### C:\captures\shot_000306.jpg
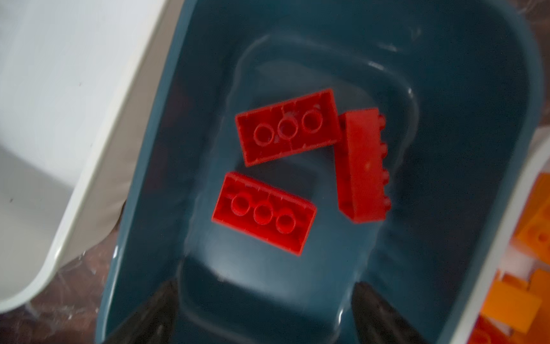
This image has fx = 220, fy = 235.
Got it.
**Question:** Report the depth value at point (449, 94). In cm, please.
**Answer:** I'd say 12.7 cm.

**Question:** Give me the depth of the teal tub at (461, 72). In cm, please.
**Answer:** I'd estimate 11.6 cm.

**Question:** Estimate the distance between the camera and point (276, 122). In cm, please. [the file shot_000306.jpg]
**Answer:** 14.2 cm or so.

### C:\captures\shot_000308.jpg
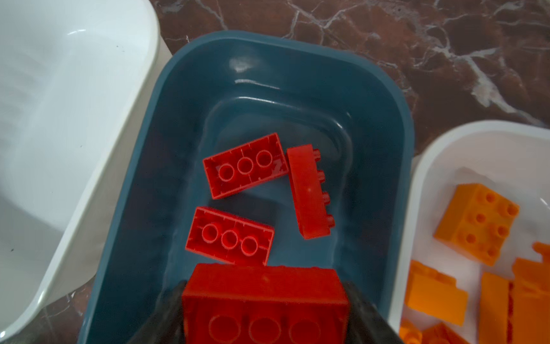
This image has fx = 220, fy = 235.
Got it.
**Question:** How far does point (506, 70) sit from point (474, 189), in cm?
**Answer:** Looks like 11.5 cm.

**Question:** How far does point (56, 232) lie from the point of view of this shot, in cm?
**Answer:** Somewhere near 18.9 cm.

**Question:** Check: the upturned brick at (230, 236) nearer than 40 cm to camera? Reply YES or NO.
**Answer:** YES

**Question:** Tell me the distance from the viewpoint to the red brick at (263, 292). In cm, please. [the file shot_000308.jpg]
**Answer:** It's about 7.2 cm away.

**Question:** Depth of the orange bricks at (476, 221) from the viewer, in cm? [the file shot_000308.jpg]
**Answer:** About 16.6 cm.

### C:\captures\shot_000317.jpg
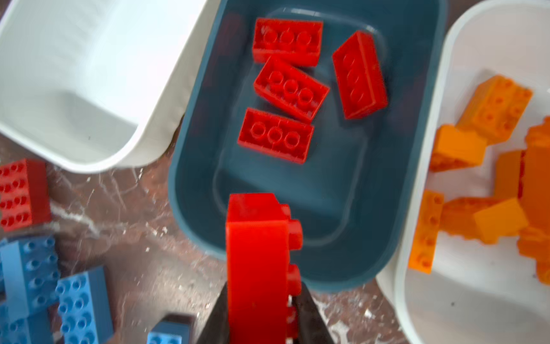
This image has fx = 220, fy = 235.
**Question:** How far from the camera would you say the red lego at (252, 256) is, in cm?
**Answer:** That's 7.3 cm.

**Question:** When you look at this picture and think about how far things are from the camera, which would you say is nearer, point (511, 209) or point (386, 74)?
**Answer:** The closer one is point (511, 209).

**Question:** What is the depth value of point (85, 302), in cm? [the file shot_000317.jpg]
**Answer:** 19.1 cm, roughly.

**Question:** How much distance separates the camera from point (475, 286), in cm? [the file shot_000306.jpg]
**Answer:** Around 10.5 cm.

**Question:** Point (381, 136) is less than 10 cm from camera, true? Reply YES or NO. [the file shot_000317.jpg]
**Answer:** NO

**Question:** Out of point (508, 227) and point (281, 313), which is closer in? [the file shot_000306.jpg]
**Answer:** That would be point (508, 227).

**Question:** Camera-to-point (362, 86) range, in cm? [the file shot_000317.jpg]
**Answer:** 19.5 cm or so.

